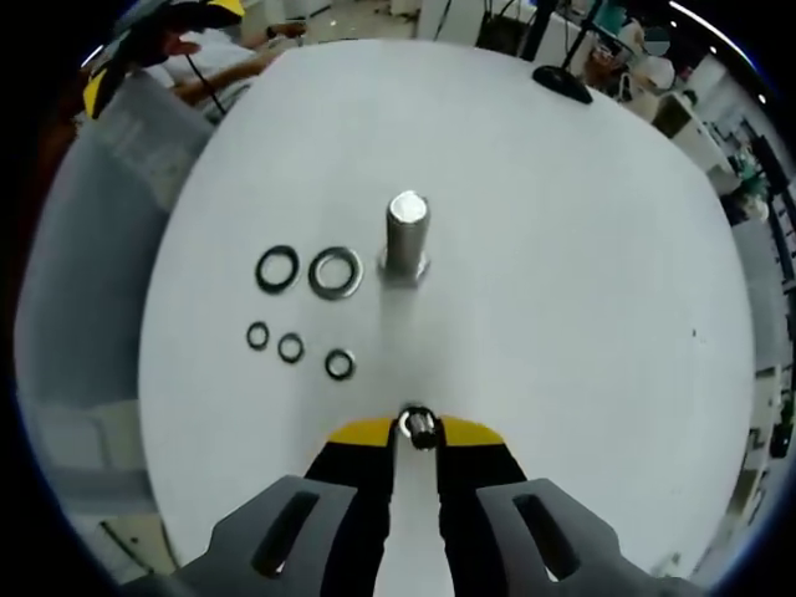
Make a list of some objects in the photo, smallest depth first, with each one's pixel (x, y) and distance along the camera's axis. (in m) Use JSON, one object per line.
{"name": "large silver bolt", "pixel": [404, 260], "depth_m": 0.135}
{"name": "black rubber ring", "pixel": [356, 274], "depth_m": 0.162}
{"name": "black rubber ring", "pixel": [289, 251], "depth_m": 0.164}

